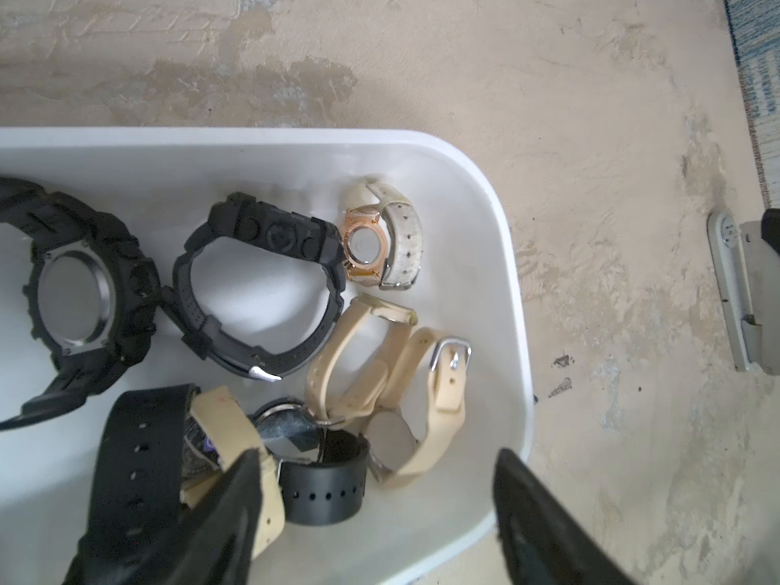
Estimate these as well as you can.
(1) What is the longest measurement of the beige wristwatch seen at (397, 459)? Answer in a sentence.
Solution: I'd put the beige wristwatch seen at (397, 459) at 7.7 centimeters.
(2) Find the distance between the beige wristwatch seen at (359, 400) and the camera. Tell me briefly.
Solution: 17.7 centimeters.
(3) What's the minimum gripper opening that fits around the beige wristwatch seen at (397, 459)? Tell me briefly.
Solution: 4.2 centimeters, roughly.
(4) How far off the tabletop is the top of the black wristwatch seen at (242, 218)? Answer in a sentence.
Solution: It reaches 5.2 centimeters.
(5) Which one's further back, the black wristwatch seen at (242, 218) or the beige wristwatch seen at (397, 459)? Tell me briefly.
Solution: The beige wristwatch, I'd say.
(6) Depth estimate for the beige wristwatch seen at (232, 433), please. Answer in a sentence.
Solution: The camera is 12.6 centimeters from the beige wristwatch seen at (232, 433).
